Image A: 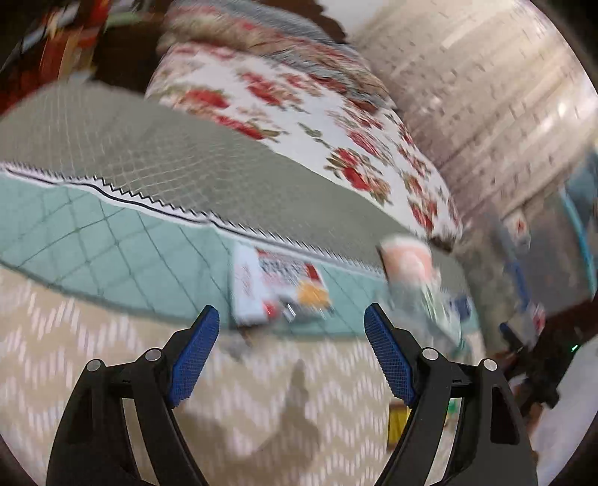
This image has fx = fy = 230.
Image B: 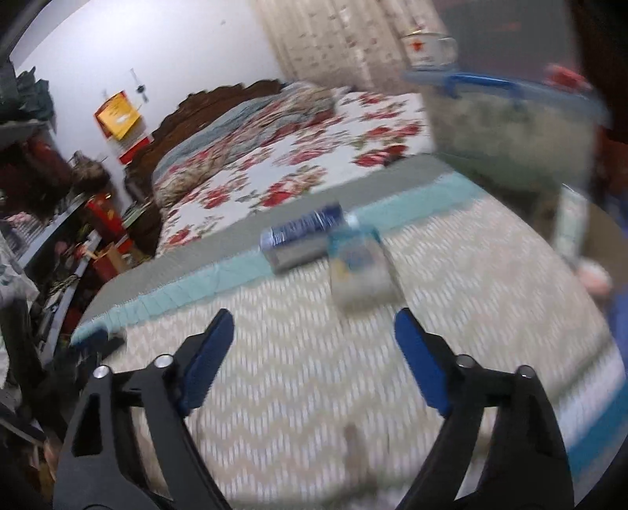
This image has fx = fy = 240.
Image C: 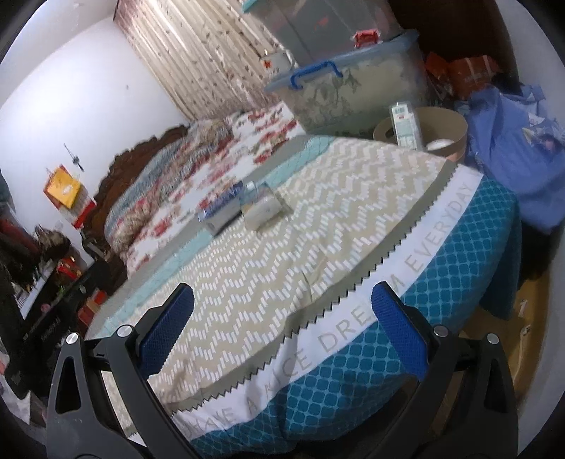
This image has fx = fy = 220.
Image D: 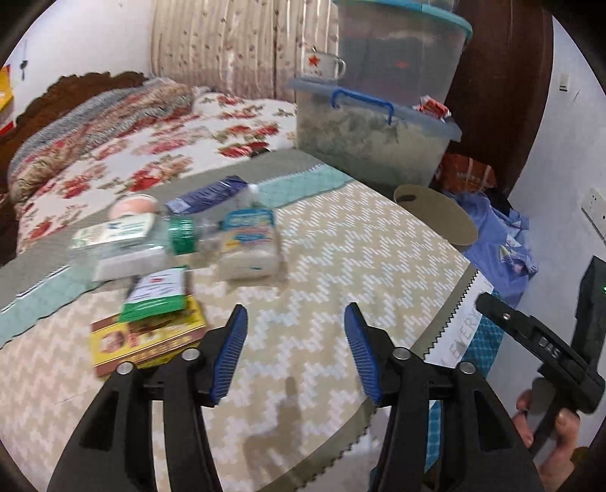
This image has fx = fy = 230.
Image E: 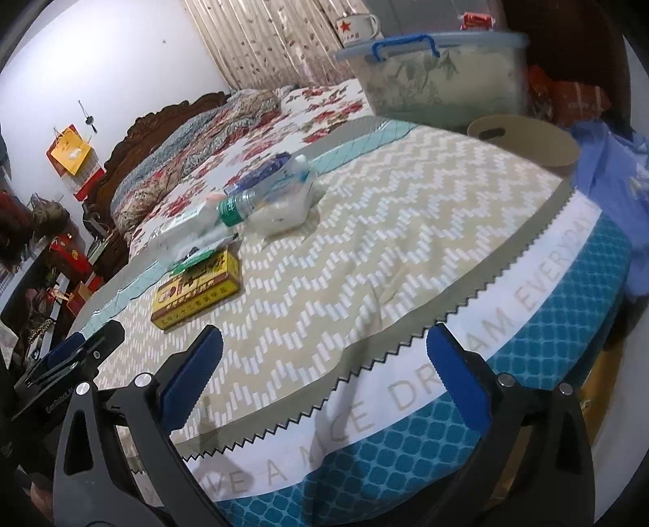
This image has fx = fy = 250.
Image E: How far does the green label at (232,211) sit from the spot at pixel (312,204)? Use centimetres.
about 10.6cm
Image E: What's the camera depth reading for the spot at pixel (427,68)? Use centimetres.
about 37.3cm
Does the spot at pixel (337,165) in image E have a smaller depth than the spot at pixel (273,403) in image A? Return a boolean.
false
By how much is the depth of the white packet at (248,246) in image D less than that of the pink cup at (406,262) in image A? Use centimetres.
4.1cm
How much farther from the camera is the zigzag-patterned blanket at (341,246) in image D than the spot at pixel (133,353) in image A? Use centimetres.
20.4cm
